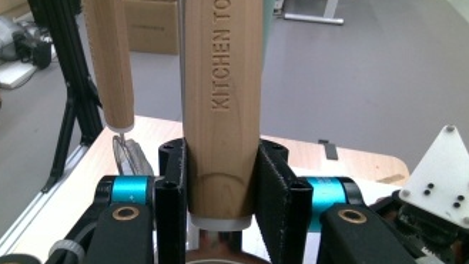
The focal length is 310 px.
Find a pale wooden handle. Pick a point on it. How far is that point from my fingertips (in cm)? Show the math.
Where the fingertips would meet: at (217, 171), depth ≈ 11.4 cm
Pale wooden handle: at (223, 2), depth ≈ 8.7 cm
Forward = object depth - fingertip depth = 8.7 - 11.4 = -2.7 cm
Right of the fingertips ≈ -0.1 cm
Down from the fingertips ≈ -4.9 cm
Straight-line distance = √(forward² + right² + down²) = √((-2.7)² + (-0.1)² + (-4.9)²) = 5.6 cm
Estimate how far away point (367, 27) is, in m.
2.429
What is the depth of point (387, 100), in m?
1.713
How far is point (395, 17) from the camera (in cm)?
258.6
